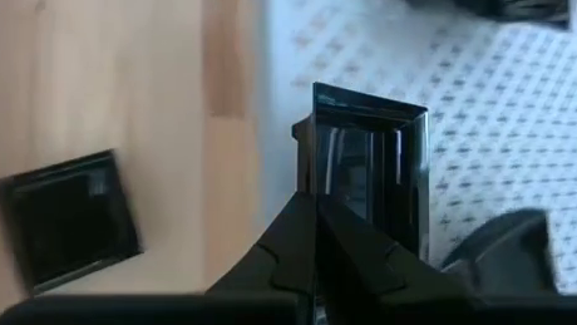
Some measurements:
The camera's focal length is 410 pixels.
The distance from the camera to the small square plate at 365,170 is 5.2 in.
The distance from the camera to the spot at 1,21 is 8.4 in.
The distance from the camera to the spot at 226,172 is 10.8 in.
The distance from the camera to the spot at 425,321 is 1.8 in.
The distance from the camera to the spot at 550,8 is 6.8 in.
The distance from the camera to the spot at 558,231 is 8.7 in.
